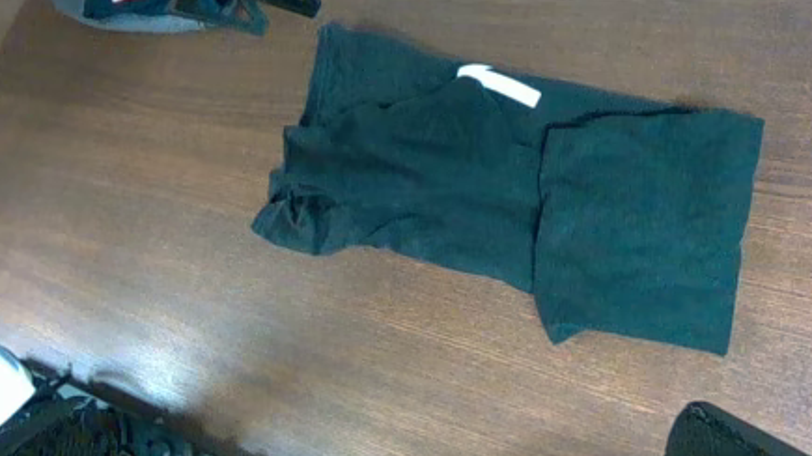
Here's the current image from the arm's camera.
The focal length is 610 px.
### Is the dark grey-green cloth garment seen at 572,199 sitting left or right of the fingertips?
right

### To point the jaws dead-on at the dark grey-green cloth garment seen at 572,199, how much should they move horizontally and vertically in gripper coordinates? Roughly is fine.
14 centimetres right, 12 centimetres down

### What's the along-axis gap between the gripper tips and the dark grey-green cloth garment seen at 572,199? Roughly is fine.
approx. 36 centimetres

